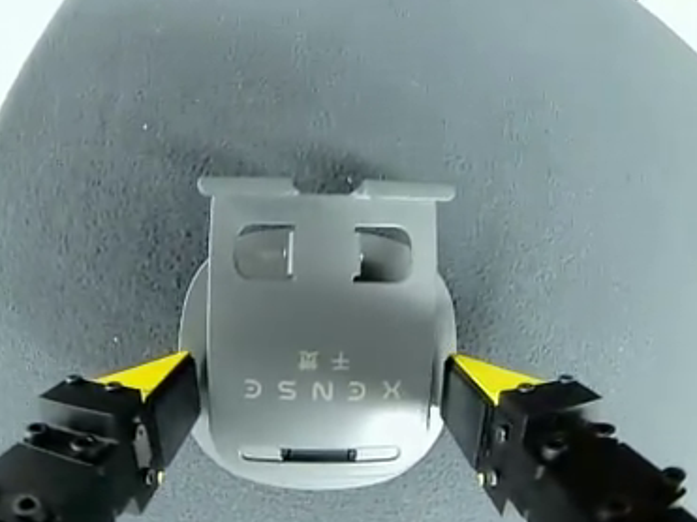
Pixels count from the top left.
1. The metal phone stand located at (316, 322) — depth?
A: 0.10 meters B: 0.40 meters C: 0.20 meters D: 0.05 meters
A
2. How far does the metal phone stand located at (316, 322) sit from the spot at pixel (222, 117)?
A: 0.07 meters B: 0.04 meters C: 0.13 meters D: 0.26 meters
A
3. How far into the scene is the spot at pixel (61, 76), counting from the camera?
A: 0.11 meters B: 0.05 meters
A
